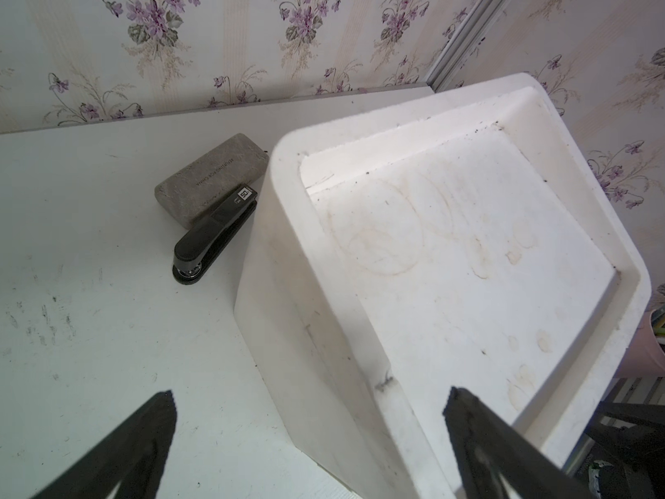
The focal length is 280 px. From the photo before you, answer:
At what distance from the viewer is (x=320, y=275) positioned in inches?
4.70

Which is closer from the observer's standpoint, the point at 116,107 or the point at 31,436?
the point at 31,436

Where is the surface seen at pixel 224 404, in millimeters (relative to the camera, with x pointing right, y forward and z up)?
(-125, 315, -166)

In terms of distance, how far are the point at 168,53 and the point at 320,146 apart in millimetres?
408

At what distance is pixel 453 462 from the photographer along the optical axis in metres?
0.141

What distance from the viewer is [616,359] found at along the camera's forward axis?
7.81 inches

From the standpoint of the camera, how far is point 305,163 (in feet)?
0.439

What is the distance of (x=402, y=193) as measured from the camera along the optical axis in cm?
19.5

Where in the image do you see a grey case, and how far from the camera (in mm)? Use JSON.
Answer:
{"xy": [208, 177], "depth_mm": 377}

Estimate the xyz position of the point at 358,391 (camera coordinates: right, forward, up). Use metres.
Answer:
(0.011, 0.127, -0.059)

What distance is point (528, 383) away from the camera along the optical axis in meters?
0.174

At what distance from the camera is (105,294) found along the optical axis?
1.016ft

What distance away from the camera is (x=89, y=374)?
10.97 inches

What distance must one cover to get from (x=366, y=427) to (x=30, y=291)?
0.381 meters

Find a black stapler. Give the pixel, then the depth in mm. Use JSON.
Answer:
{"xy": [212, 235], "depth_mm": 328}

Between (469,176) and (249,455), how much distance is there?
0.342m

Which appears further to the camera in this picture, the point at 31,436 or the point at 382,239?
the point at 31,436

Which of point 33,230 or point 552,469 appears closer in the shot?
point 552,469

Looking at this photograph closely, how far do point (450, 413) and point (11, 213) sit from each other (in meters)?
0.475
